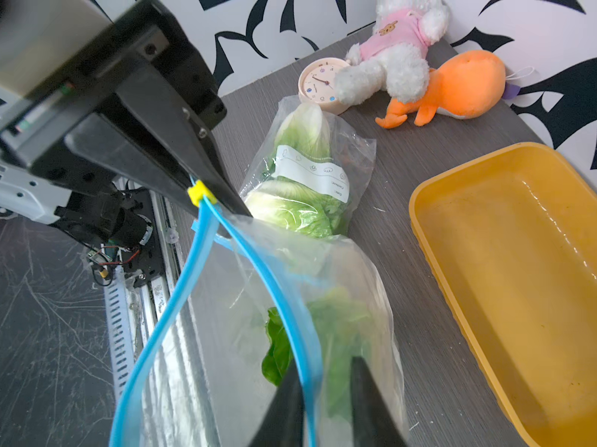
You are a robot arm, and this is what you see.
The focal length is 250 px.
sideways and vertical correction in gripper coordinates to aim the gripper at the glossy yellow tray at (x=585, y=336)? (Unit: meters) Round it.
0.34 meters to the right; 0.19 meters down.
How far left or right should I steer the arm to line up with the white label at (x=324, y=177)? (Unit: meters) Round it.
0.02 meters to the left.
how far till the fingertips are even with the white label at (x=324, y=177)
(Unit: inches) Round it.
About 12 inches.
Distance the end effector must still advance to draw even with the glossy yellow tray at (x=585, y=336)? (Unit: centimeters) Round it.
About 19 centimeters.
